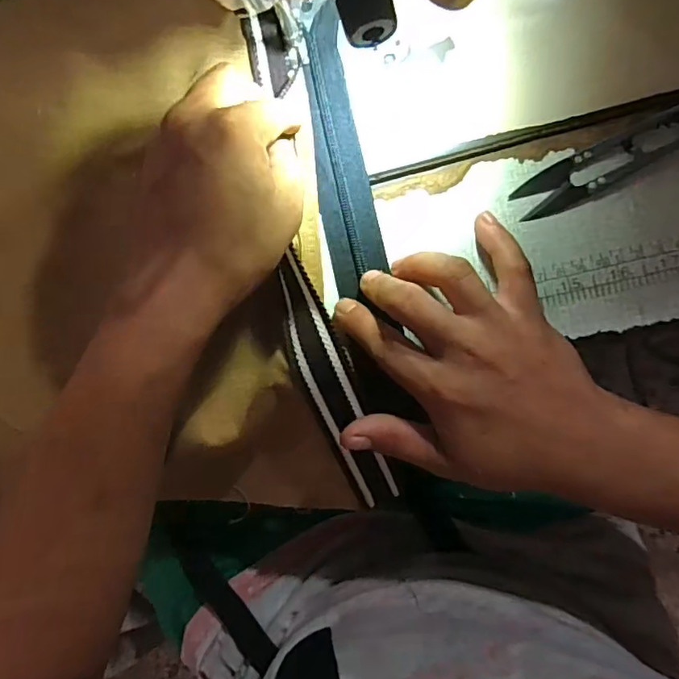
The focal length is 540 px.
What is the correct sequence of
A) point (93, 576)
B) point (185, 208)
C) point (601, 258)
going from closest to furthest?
point (185, 208) → point (93, 576) → point (601, 258)

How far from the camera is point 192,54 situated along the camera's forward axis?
0.314 m

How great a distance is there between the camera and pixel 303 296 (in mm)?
276

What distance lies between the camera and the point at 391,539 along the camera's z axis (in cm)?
45.2

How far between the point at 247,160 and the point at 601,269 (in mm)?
196

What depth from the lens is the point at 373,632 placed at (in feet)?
1.165

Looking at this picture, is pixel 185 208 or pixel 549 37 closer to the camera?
pixel 185 208

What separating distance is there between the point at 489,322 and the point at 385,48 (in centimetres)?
16.7

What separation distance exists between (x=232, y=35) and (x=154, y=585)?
439 millimetres

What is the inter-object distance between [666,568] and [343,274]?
1035 millimetres

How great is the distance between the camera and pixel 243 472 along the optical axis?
0.353 metres

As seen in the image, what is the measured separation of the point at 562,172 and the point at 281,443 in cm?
21.5

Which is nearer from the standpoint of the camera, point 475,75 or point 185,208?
point 185,208

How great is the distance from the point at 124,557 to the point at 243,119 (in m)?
0.222

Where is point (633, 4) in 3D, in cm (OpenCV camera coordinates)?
(15.8, -18.1, 29.6)

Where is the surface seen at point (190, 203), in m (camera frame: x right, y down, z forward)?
(-0.063, -0.058, 0.227)

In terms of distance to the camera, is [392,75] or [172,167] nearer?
[172,167]

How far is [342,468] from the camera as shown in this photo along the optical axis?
31.3 centimetres

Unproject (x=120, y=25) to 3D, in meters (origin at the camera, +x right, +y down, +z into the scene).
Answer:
(-0.130, -0.187, 0.313)

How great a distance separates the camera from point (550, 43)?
297 mm

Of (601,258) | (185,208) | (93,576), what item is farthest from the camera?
(601,258)

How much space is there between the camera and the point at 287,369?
281 mm

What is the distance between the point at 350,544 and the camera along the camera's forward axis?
0.455 meters
